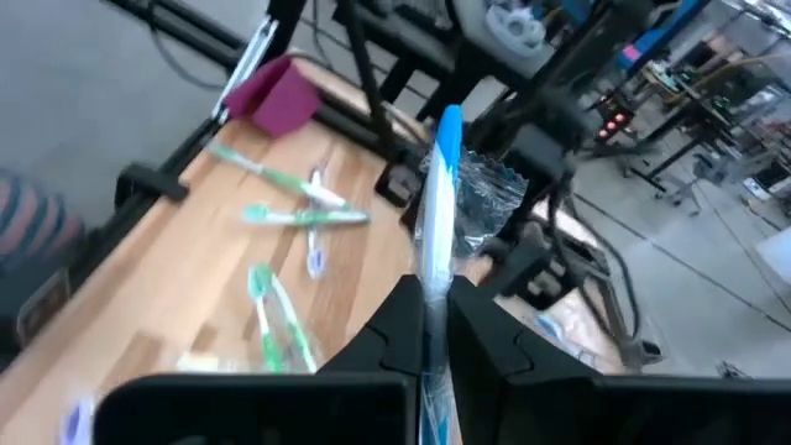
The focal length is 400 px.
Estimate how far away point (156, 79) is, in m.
1.698
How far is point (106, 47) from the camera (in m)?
1.665
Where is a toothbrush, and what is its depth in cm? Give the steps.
Location: (220, 150)
Opposite edges: (209, 147), (349, 207)
Size in pixels = √((349 - 209)² + (207 - 147)²) = 152 px
Physical size ≈ 18.5 cm
Depth = focal length · physical size / size in pixels = 400 · 18.5 / 152 = 48.7 cm
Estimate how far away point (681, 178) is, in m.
5.135
